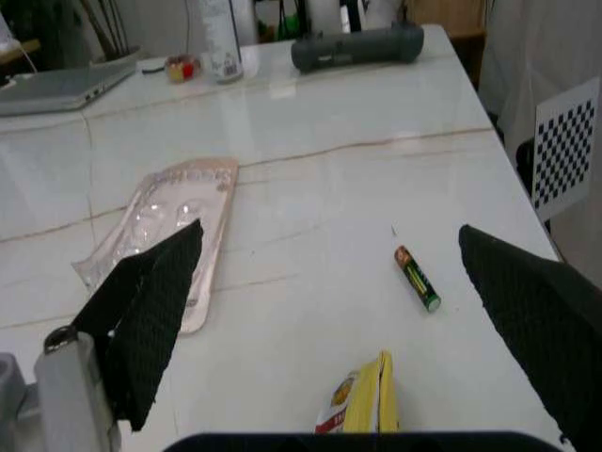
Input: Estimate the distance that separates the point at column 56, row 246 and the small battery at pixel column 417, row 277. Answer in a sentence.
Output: It's about 340 mm.
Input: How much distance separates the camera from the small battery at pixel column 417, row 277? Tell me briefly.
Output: Somewhere near 204 mm.
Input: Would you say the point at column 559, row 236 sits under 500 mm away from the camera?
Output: no
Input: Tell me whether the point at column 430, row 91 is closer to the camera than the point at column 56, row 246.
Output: no
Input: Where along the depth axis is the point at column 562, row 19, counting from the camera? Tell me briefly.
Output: Depth: 1075 mm.
